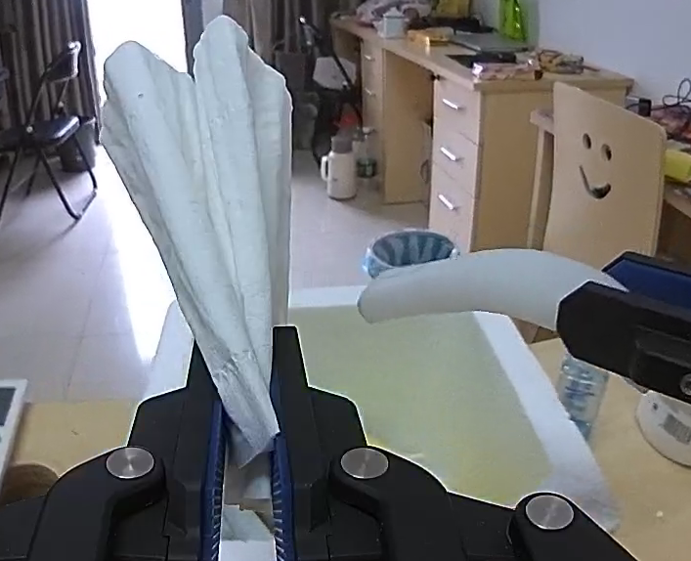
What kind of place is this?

An indoor room with desks and chairs

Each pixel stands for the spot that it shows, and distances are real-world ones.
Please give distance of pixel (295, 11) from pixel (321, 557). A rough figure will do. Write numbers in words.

three hundred forty-nine centimetres

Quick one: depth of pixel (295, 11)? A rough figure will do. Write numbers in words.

three hundred eighteen centimetres

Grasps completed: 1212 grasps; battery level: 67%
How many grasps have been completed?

1212 grasps

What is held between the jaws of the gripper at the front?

A white, folded-looking object

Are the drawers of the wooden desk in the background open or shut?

The desk drawers are shut.

